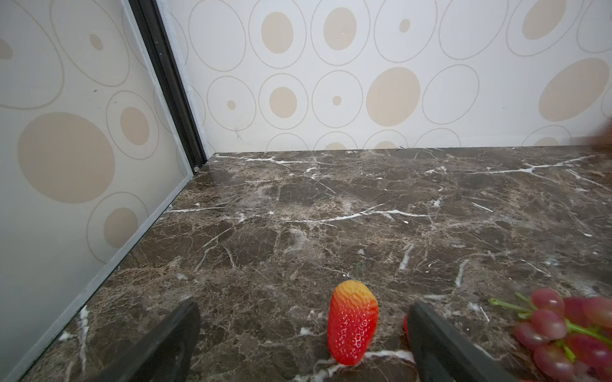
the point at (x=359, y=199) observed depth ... 33.3 centimeters
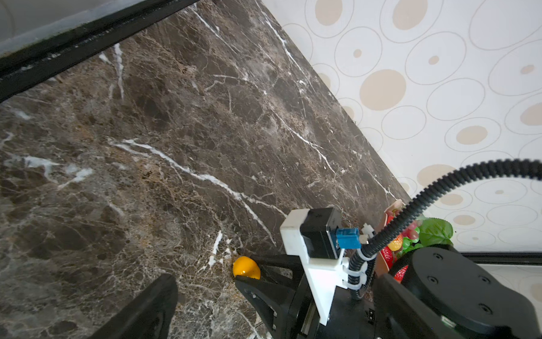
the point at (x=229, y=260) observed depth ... 25.5 centimeters
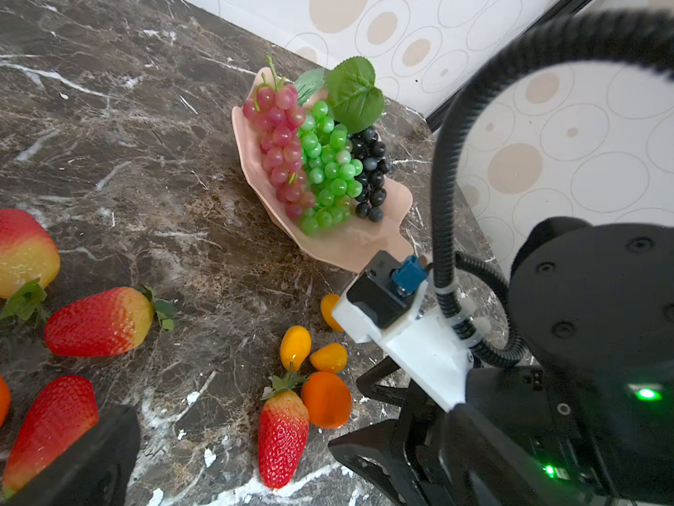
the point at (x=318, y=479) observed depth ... 26.6 centimeters
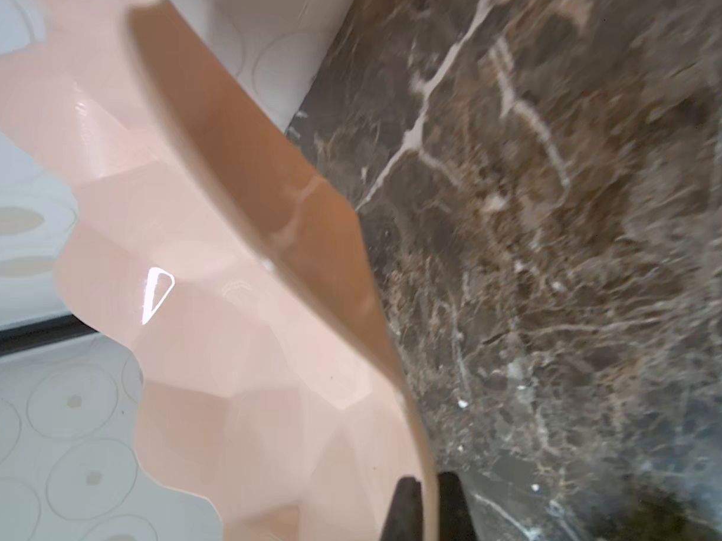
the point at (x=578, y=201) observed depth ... 14.8 centimeters
